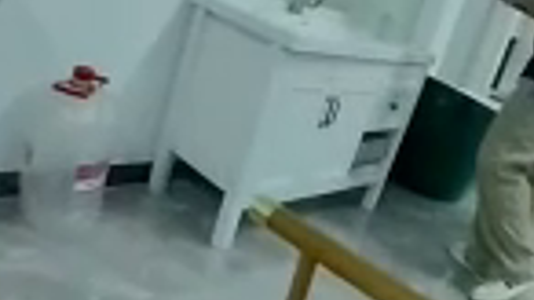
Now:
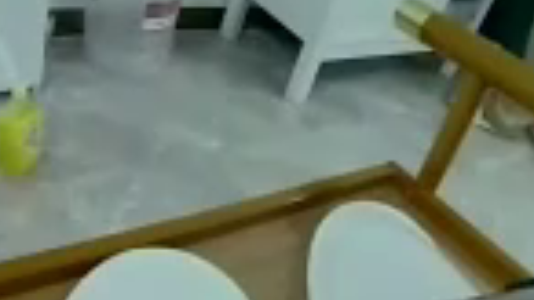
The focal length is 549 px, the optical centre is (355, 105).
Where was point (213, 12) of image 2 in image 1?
[141, 168]
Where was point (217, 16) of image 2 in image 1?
[145, 171]
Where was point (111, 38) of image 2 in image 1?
[45, 197]
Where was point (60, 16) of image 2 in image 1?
out of view
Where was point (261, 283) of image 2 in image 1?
out of view
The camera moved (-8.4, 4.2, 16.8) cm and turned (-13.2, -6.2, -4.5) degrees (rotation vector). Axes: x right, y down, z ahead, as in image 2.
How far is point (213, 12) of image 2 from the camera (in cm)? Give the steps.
Same point in image 1: (141, 168)
Lens distortion: too large to triangulate
Depth ≈ 193.2 cm
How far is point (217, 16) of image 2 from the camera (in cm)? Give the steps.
Same point in image 1: (145, 171)
Lens distortion: too large to triangulate
Depth ≈ 195.2 cm
